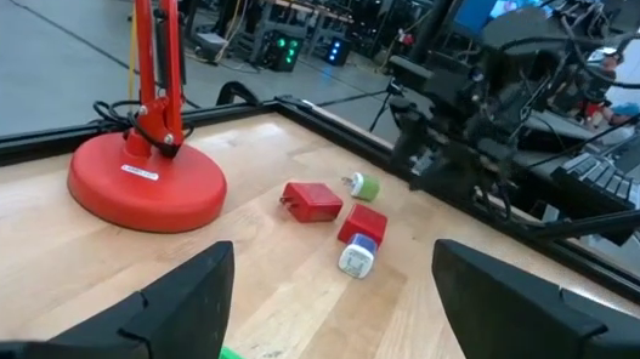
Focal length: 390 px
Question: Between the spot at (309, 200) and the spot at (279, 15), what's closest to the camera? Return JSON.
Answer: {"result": "spot at (309, 200)"}

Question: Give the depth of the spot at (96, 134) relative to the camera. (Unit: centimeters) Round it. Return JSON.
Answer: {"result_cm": 40}

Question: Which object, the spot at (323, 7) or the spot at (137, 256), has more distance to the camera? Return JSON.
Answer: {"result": "spot at (323, 7)"}

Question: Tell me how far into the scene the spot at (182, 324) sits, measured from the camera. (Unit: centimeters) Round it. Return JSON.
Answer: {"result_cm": 7}

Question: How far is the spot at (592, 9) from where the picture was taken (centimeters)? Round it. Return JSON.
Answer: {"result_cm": 59}

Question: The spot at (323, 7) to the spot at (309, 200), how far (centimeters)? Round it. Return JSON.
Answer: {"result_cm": 552}

